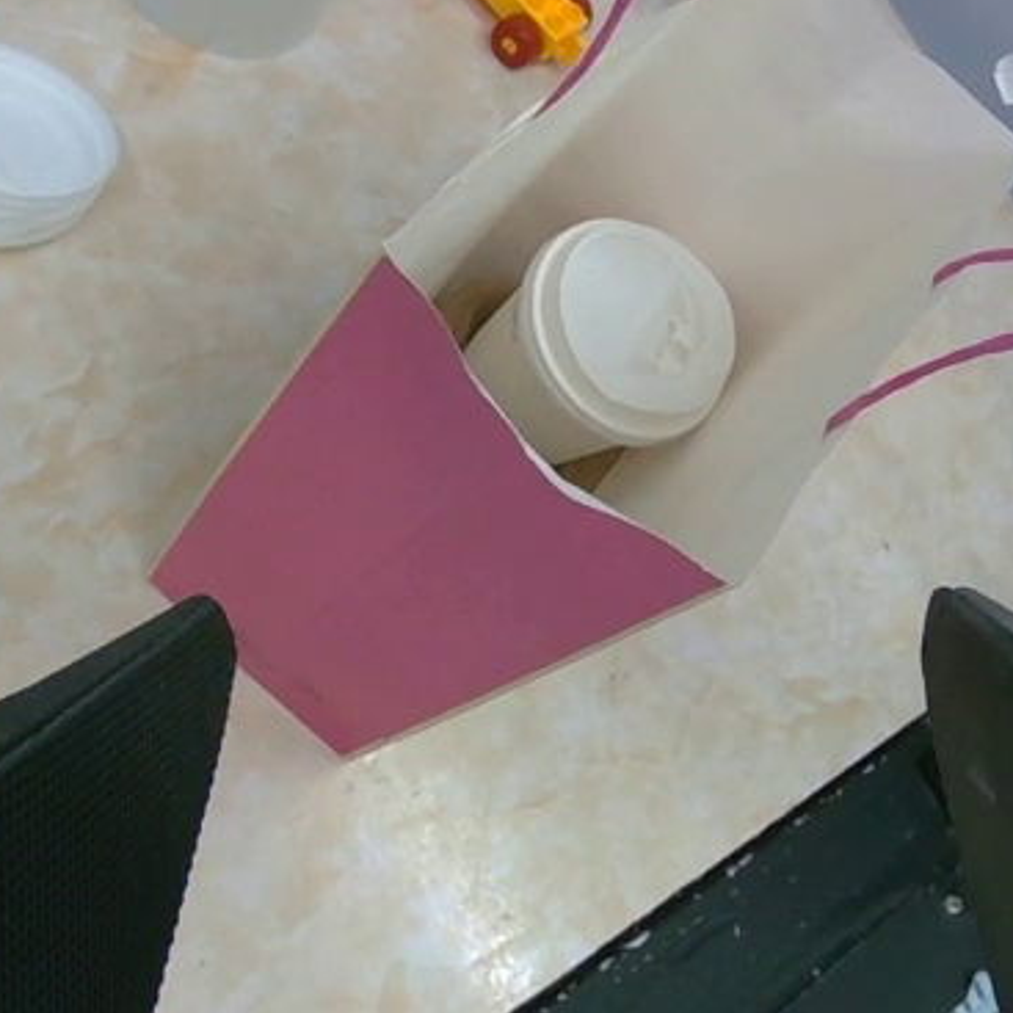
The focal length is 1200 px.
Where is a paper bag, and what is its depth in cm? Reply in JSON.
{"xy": [415, 567], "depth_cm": 32.7}
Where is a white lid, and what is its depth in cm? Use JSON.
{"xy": [633, 324], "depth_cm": 44.9}
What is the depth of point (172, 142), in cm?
55.2
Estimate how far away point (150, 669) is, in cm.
11.9
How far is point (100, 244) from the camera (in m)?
0.517
